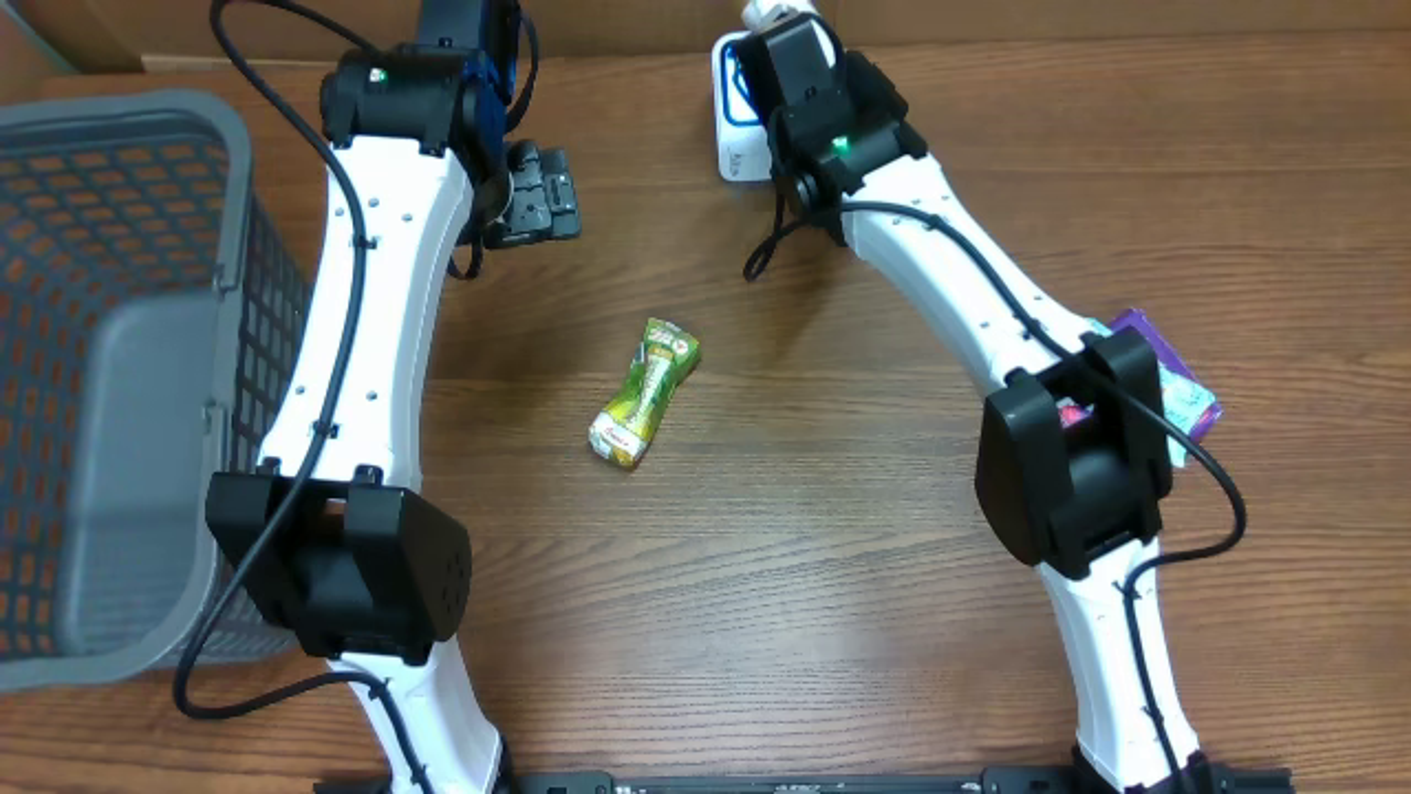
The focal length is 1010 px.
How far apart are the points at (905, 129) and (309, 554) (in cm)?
43.6
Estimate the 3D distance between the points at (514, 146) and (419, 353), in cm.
25.1
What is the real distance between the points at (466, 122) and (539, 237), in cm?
18.8
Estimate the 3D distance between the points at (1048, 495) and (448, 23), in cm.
43.0
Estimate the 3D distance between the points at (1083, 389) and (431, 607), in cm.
37.4
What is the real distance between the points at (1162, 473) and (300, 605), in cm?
46.6
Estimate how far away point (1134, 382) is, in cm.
52.9
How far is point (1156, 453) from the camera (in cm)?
55.6
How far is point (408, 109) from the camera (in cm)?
51.0
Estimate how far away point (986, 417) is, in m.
0.539
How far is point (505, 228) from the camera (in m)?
0.698
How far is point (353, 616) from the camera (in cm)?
50.0
